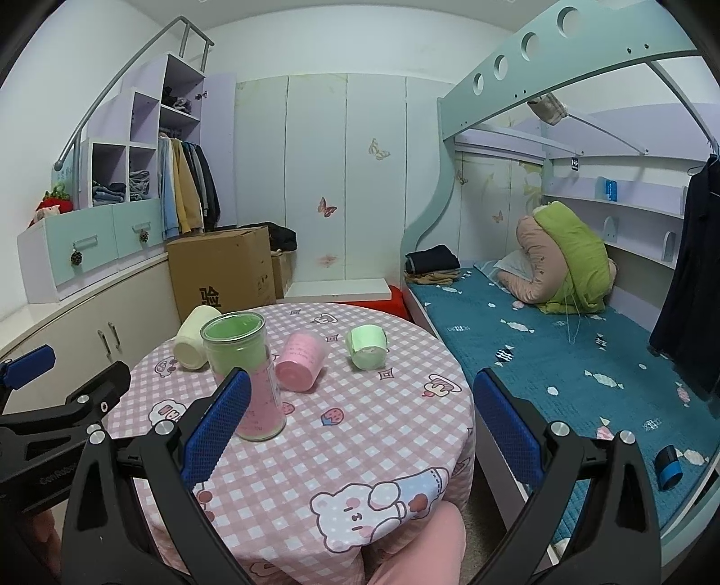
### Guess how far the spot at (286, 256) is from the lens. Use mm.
1665 mm

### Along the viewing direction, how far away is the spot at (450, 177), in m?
1.669 m

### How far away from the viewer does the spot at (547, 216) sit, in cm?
126.9 cm

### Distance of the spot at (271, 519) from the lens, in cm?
17.3 cm

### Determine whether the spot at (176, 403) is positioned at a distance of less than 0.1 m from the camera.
Nope

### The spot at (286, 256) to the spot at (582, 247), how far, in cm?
169.8 cm

